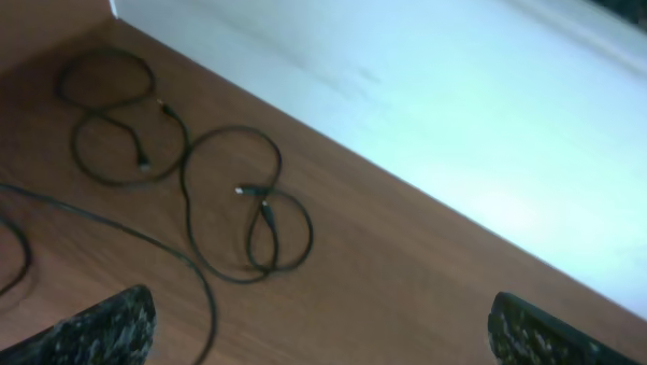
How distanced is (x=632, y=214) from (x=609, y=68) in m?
0.270

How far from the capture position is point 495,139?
0.563m

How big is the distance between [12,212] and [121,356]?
1.740 ft

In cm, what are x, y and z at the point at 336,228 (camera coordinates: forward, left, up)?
(60.2, -2.4, -7.9)

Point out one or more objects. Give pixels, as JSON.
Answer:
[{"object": "cables", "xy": [262, 209]}]

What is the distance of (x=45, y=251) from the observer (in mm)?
453

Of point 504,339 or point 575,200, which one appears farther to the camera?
point 575,200

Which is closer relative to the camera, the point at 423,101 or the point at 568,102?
the point at 568,102

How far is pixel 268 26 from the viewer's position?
1.939ft

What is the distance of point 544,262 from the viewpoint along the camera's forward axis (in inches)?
27.70

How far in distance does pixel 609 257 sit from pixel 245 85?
76.9 centimetres

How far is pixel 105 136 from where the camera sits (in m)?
0.566

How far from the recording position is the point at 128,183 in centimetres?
53.5

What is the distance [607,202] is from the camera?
0.558m

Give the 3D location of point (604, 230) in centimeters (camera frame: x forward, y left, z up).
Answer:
(59.6, -49.3, -8.5)

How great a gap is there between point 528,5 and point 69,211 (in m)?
0.665

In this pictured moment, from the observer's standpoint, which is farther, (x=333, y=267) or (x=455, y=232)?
(x=455, y=232)

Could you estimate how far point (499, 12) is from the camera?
441 millimetres
